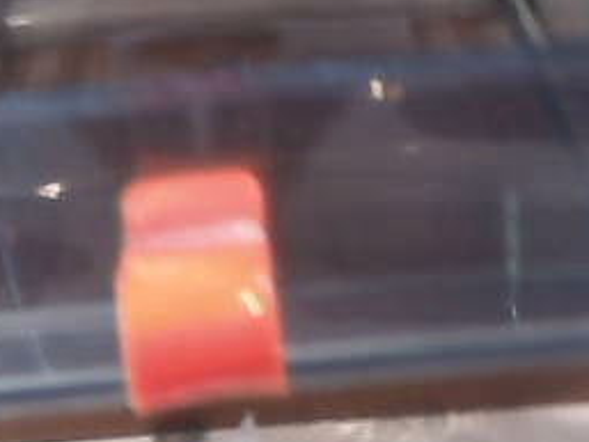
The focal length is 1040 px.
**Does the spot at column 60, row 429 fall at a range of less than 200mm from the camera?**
Nope

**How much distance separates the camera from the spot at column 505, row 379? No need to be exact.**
I'd say 245mm.

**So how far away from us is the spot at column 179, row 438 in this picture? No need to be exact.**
It's roughly 251mm from the lens.

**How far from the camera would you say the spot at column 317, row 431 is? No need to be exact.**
The camera is 249mm from the spot at column 317, row 431.

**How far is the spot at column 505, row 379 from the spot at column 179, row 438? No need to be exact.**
Around 77mm.

